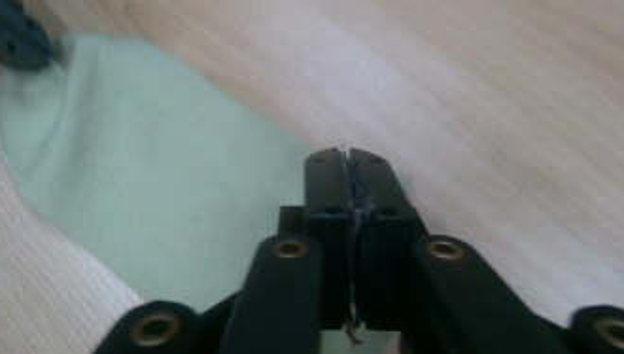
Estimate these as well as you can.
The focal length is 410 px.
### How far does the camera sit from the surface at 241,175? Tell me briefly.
Roughly 0.151 metres.

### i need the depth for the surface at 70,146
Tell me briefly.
Estimated at 0.158 metres.

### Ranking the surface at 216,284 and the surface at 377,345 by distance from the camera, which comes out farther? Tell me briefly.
The surface at 216,284.

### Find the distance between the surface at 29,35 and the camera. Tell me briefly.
Depth: 0.154 metres.

